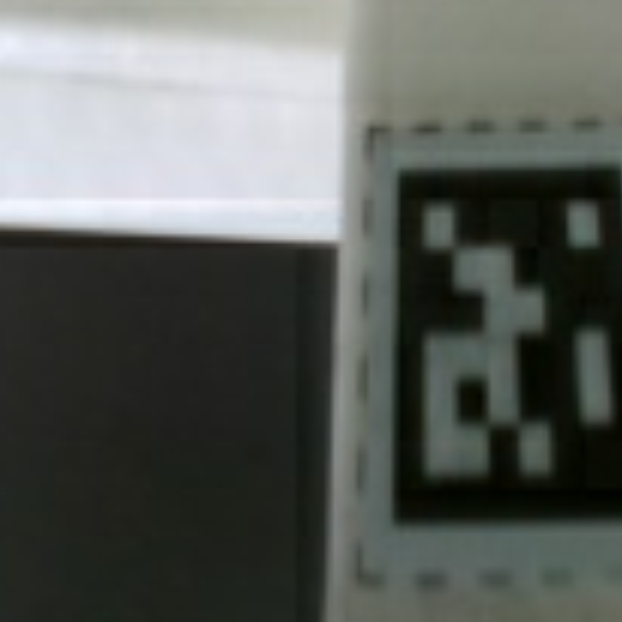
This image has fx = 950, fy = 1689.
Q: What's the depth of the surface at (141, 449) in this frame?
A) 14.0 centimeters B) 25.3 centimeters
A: B
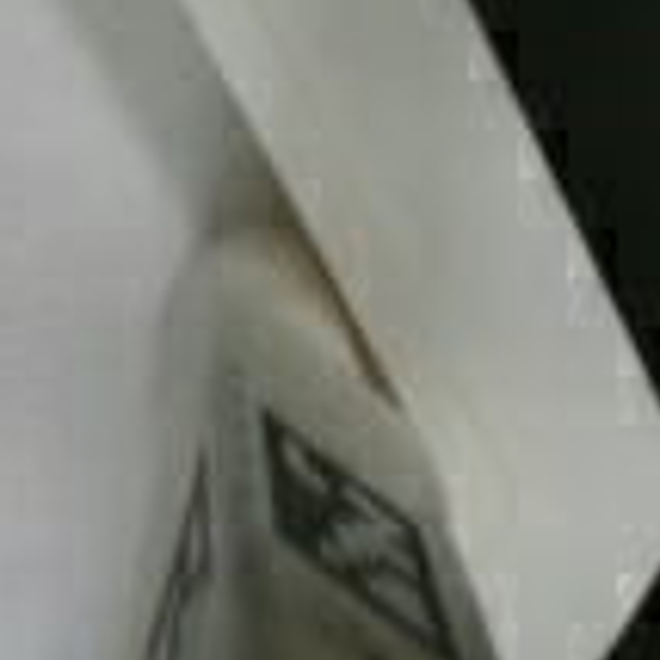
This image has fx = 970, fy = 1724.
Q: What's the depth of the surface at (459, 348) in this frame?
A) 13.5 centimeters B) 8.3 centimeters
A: A
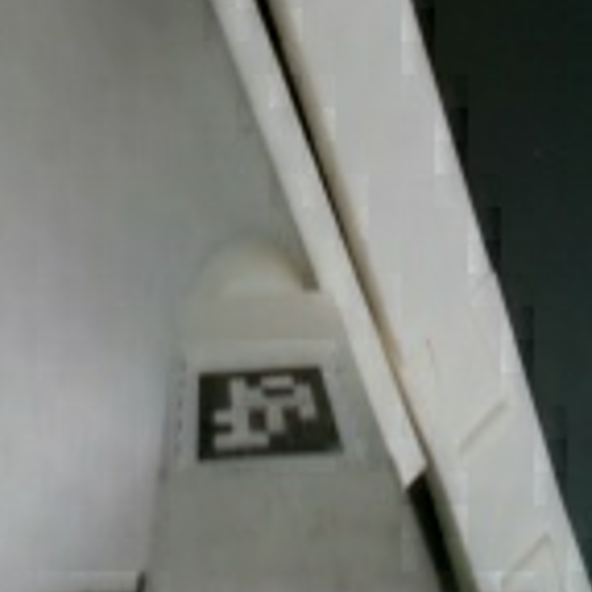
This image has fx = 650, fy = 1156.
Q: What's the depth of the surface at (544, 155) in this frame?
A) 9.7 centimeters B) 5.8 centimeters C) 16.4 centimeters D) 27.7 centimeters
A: C
